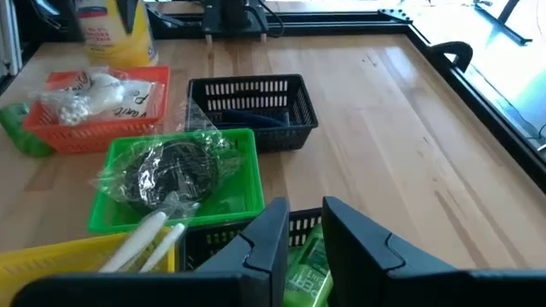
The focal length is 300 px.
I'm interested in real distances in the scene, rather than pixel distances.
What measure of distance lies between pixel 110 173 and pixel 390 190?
0.310 m

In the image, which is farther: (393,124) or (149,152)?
(393,124)

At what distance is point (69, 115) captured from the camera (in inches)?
12.79

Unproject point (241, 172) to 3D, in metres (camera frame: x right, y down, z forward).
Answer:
(-0.036, 0.022, 0.349)

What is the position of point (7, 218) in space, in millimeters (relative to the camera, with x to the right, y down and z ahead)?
(-281, 69, 320)

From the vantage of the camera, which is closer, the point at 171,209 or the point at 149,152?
the point at 171,209

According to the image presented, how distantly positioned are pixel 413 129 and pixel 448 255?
7.63 inches

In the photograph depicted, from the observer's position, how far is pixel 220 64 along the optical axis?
1.763 ft

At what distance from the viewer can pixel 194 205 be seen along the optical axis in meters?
0.247

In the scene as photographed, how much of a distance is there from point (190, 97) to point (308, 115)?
0.149m

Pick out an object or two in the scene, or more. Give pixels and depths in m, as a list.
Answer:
- green basket [241, 146]: 0.347 m
- orange basket [155, 79]: 0.408 m
- black basket [220, 236]: 0.270 m
- wooden table [395, 137]: 0.423 m
- green bottle [308, 276]: 0.234 m

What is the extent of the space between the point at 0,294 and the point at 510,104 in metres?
2.462

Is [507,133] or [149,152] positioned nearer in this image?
[149,152]

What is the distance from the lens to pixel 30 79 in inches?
19.11

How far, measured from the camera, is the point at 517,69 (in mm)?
2183

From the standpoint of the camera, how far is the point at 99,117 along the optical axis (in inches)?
13.42

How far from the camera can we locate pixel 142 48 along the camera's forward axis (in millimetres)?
473

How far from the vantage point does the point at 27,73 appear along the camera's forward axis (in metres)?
0.497
